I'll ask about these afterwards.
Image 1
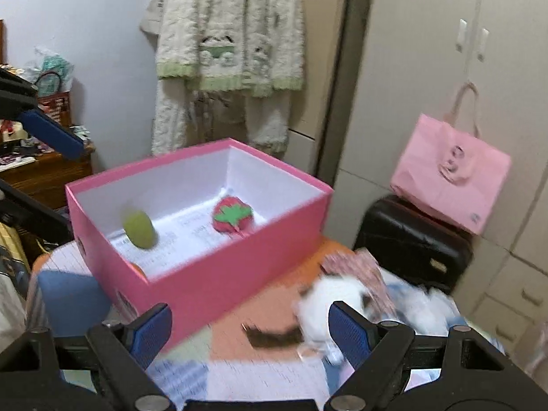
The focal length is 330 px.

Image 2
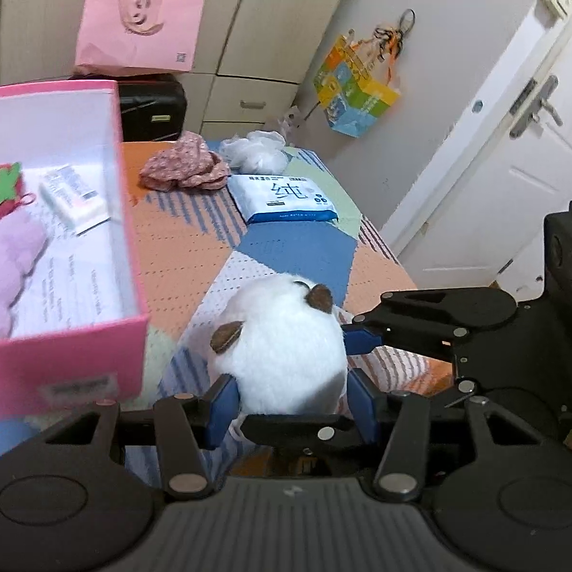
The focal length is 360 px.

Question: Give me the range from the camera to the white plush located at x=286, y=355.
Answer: Approximately 15.1 centimeters.

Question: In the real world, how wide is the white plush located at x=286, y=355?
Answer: Approximately 6.2 centimeters.

